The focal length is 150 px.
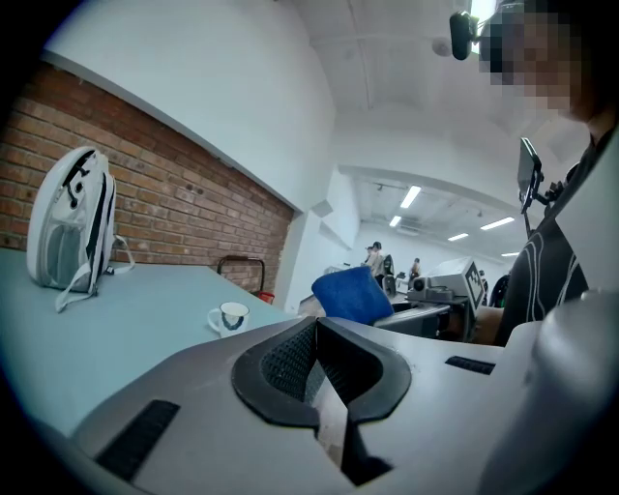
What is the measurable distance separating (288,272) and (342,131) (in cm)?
204.7

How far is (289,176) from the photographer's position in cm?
124.4

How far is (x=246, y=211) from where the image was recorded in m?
1.087

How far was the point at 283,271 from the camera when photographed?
170.1cm

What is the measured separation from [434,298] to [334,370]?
16.4 cm

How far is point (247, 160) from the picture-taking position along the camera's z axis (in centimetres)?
80.7

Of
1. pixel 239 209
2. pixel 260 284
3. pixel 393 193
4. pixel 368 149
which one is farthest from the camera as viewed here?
pixel 393 193

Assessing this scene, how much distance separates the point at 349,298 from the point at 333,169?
5.871 ft

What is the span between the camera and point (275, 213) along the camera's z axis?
1421 mm

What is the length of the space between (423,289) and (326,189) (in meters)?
1.597

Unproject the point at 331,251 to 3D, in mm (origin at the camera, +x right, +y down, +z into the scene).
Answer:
(470, 127, 3810)

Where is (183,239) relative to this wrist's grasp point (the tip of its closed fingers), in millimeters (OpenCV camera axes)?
(-762, -98, 575)

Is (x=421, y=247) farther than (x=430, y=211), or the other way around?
(x=421, y=247)

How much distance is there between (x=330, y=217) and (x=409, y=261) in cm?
383.2

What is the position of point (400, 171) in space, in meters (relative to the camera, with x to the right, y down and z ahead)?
(1.016, -0.879, 1.443)

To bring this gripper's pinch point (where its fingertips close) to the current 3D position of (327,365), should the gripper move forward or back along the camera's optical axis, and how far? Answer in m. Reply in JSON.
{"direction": "back", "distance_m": 0.022}

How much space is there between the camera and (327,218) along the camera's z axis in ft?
7.831

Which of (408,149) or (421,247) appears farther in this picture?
(421,247)

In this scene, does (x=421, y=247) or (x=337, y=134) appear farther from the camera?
(x=421, y=247)

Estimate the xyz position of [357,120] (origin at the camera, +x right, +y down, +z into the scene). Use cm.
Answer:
(62.3, -180.1, 164.5)

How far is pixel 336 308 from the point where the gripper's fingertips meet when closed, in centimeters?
3.8

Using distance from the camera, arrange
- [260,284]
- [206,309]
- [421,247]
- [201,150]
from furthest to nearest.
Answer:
[421,247], [260,284], [201,150], [206,309]

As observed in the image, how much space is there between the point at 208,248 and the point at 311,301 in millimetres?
2556

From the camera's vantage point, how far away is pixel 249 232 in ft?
3.851

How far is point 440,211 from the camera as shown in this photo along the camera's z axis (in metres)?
3.359

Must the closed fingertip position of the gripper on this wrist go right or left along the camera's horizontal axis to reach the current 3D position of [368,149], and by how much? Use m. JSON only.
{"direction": "right", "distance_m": 0.681}

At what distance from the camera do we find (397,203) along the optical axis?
3950 millimetres
